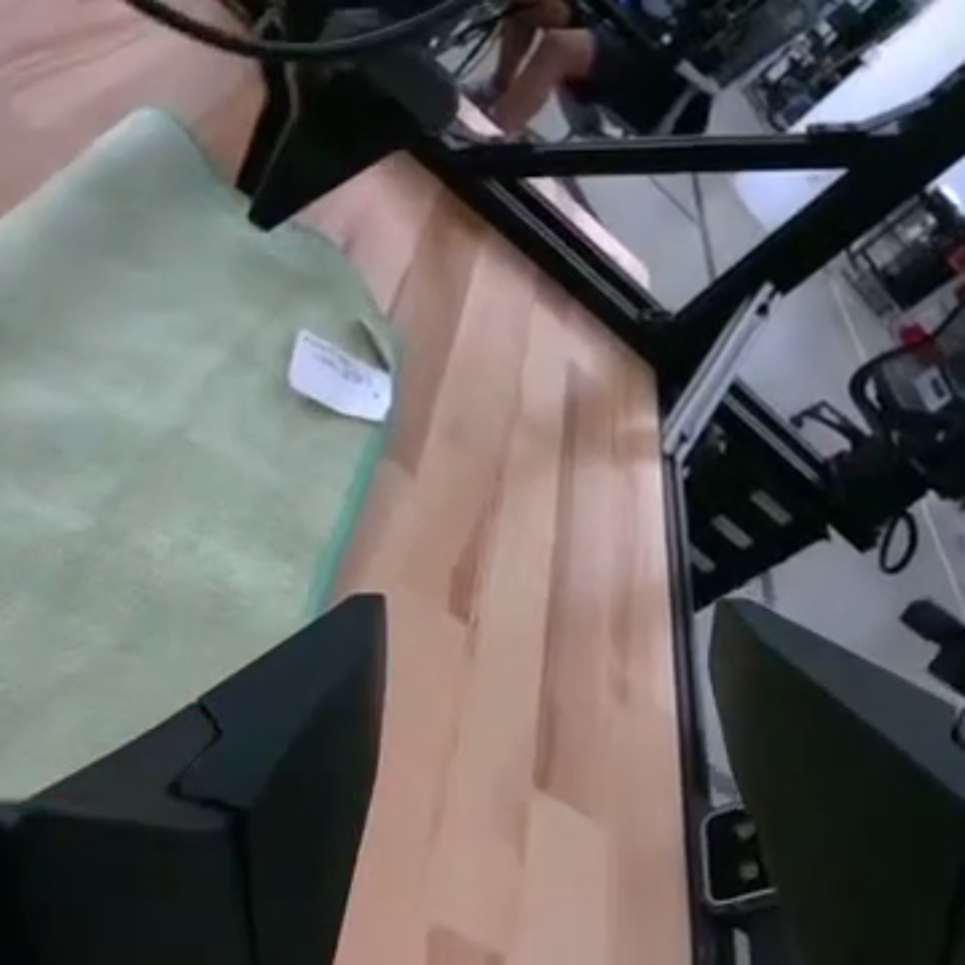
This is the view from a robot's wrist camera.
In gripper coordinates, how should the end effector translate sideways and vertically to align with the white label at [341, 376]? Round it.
left: 8 centimetres; down: 4 centimetres

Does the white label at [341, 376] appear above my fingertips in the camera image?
yes

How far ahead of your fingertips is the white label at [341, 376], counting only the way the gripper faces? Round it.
32 centimetres

